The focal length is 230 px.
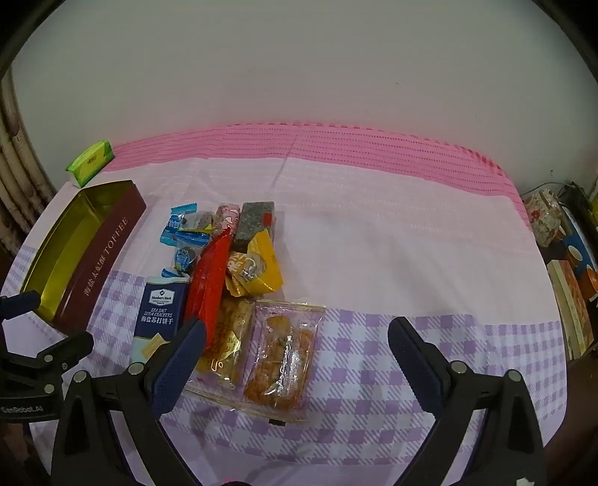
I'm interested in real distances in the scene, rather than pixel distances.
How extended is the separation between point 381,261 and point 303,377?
0.454ft

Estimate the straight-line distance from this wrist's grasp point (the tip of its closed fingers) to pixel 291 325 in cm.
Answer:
4.9

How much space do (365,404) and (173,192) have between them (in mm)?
361

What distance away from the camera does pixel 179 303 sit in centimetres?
18.4

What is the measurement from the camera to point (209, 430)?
131mm

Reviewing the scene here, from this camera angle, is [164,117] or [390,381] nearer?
[390,381]

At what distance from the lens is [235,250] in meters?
0.221

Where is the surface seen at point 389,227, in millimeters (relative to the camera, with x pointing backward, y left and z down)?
(-253, -107, -31)

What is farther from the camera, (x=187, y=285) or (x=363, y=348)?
(x=187, y=285)

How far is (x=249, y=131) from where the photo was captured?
1.350 feet

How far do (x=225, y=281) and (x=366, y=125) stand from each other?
0.414m

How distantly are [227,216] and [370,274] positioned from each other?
0.155 meters

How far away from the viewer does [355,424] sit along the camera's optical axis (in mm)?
136

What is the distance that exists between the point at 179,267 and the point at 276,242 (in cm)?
10.6

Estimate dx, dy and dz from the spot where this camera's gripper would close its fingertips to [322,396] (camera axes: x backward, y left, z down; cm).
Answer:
(-2.3, -1.8, 7.4)

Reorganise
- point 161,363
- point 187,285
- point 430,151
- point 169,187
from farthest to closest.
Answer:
point 430,151 > point 169,187 > point 187,285 > point 161,363

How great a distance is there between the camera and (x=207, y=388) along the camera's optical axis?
15.3 cm

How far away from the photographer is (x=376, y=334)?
0.182 meters

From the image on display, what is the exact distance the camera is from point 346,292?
0.679ft

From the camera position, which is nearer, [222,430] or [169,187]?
[222,430]

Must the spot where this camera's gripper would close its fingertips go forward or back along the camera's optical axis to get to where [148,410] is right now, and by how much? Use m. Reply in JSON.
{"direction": "back", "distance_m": 0.085}

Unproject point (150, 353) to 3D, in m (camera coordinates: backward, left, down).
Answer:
(-0.156, 0.128, 0.087)

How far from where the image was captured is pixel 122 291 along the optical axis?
205mm

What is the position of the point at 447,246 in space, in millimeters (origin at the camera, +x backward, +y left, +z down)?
(-237, -182, -9)

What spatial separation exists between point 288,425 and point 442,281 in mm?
201

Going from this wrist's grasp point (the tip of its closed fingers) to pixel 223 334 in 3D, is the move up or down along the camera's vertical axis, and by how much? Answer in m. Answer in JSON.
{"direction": "down", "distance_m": 0.028}

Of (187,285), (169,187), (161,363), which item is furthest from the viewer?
(169,187)
